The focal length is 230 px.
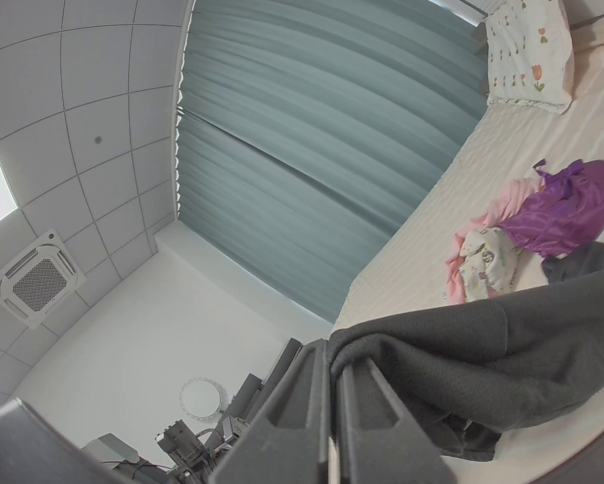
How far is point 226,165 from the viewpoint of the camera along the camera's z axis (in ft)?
7.37

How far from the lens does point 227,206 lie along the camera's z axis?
2.60 meters

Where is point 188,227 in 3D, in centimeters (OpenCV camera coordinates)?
(-173.8, -19.8, 328.8)

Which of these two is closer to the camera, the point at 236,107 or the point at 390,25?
the point at 390,25

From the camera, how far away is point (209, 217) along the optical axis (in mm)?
2889

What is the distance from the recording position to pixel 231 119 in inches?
74.59

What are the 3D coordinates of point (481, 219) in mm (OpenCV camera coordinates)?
(366, -41, 377)

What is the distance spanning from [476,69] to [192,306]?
12.490ft

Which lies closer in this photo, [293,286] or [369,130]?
[369,130]

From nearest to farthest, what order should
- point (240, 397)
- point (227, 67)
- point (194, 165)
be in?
point (227, 67) → point (240, 397) → point (194, 165)

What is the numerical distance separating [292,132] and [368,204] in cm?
86.9

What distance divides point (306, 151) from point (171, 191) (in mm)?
2177

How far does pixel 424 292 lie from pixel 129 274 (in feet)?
12.09

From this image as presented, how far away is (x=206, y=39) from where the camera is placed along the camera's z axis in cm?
150.9

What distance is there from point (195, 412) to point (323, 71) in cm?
354.3

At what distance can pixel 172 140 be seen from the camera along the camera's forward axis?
236.5cm

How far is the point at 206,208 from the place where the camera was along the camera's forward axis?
2804 millimetres

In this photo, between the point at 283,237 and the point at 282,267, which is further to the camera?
the point at 282,267

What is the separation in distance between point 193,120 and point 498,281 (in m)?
2.71

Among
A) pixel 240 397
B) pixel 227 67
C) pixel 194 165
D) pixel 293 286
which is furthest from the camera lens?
pixel 293 286

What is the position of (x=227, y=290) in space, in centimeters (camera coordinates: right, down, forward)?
(-98.1, 64.1, 289.9)

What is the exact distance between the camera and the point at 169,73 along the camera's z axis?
1745 millimetres

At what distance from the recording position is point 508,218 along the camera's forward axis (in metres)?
0.33
